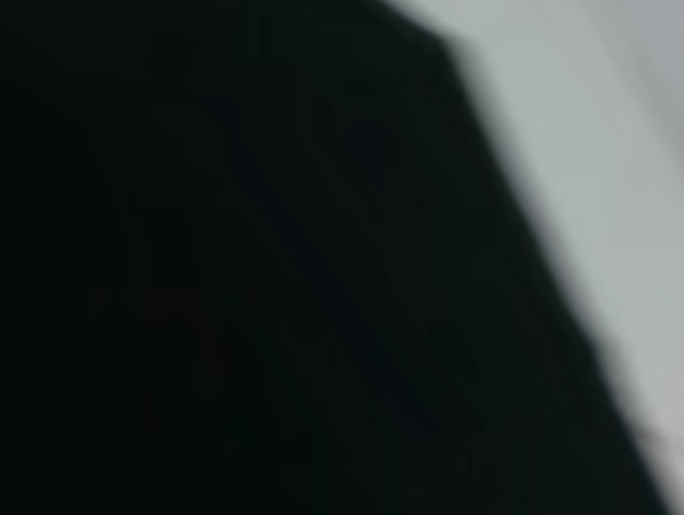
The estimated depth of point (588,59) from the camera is 42.5 inches.
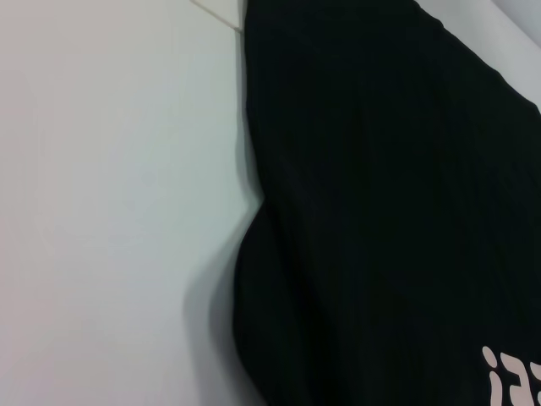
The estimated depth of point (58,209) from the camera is 7.4 inches.
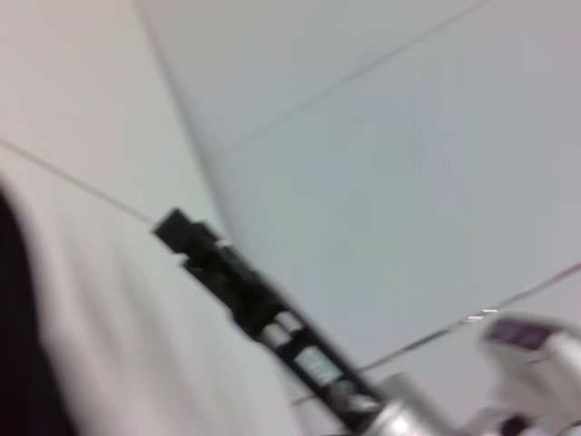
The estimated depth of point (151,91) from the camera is 28.4 inches.
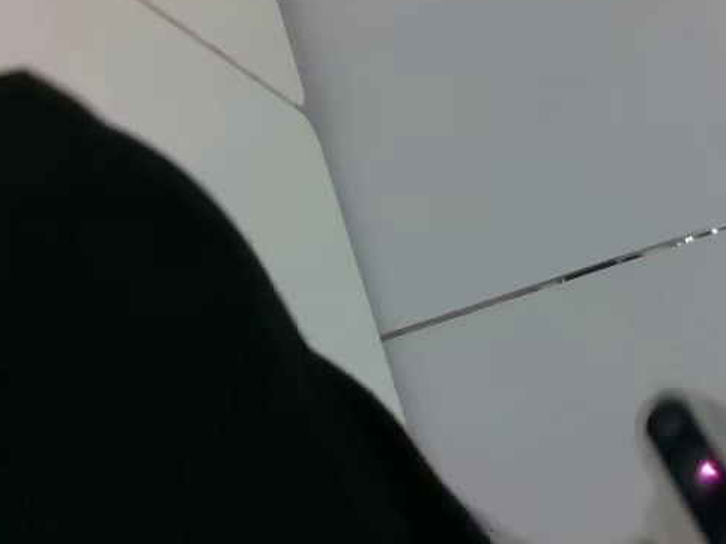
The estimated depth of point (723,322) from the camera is 25.5 inches.
